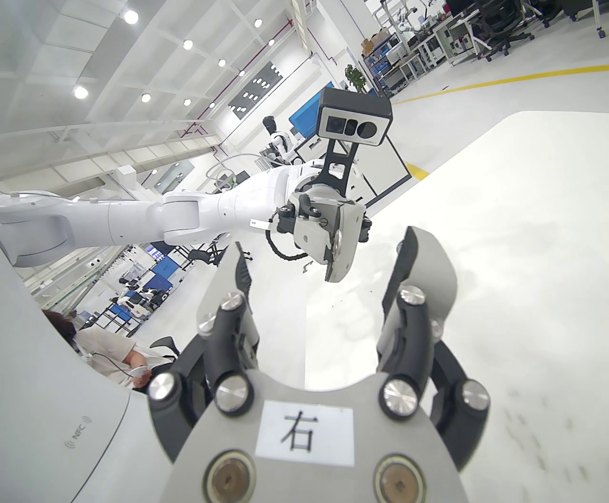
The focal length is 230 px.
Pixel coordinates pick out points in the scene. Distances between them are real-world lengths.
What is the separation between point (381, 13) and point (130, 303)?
774.7 centimetres

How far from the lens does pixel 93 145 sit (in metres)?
4.11

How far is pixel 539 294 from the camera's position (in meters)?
0.20

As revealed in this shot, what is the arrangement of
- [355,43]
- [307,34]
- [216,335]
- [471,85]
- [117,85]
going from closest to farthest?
[216,335], [471,85], [117,85], [355,43], [307,34]

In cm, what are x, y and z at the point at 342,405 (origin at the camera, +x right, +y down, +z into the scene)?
(0.9, 4.1, 5.4)

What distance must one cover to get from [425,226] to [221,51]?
20.995ft

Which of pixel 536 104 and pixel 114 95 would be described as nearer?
pixel 536 104

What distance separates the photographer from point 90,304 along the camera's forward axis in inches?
163.63

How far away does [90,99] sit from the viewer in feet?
10.87

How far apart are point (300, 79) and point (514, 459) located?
6799mm

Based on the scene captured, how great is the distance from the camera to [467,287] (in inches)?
10.37

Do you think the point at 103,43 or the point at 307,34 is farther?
the point at 307,34

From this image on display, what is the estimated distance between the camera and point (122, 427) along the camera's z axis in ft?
0.90

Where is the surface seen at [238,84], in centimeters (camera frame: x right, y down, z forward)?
(-171.4, -384.4, 555.5)

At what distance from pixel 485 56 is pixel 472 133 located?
2.06m

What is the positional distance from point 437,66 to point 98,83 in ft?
20.06

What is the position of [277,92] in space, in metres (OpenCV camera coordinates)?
(-0.720, -3.631, 5.589)

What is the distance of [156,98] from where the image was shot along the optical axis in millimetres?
4561

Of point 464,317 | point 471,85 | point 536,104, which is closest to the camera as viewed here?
point 464,317

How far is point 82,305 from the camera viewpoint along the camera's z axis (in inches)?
162.74

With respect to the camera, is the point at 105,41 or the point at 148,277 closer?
the point at 105,41

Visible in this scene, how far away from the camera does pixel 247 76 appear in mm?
5524

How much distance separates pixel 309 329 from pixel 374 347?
15.2 cm
